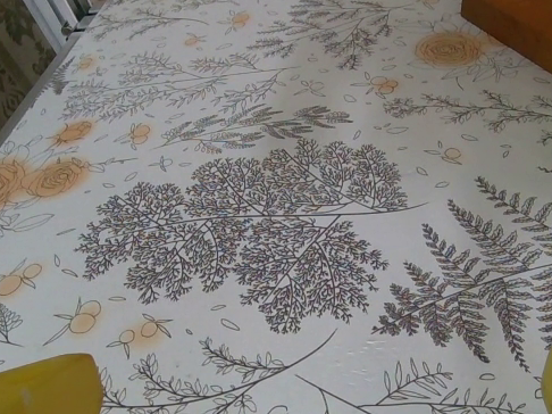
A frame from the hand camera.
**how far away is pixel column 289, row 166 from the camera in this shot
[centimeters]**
Pixel column 289, row 166 sits about 22.7 centimeters away.

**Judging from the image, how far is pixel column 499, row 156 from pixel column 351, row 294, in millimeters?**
Roughly 102 millimeters in a straight line.

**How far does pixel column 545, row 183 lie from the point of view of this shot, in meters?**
Pixel column 545, row 183 sits about 0.189 meters away.

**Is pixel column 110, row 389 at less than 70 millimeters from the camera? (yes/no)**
No

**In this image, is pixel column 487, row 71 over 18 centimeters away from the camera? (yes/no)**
Yes

